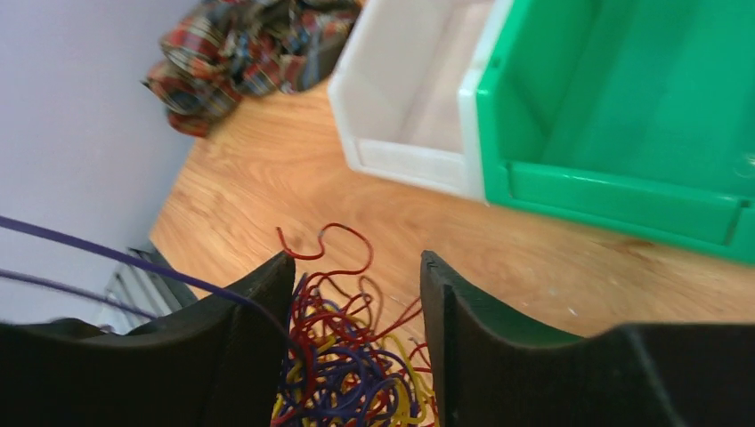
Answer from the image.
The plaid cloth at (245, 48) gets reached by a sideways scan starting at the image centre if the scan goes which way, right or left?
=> left
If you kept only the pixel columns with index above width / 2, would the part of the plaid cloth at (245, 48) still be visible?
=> no
